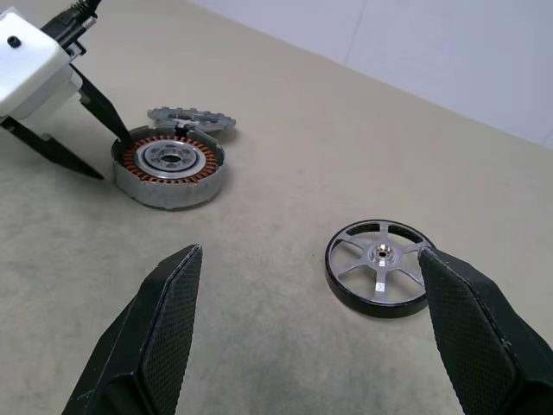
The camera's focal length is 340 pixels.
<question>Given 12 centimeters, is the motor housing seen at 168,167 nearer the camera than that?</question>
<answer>no</answer>
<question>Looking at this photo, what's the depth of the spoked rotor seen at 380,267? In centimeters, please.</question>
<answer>23.7</answer>
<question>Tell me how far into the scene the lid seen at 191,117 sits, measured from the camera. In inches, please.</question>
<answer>14.2</answer>
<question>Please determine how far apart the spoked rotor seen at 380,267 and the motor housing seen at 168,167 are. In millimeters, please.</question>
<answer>184</answer>
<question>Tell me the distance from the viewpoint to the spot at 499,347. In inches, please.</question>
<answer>2.5</answer>
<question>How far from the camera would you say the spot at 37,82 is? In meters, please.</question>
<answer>0.172</answer>
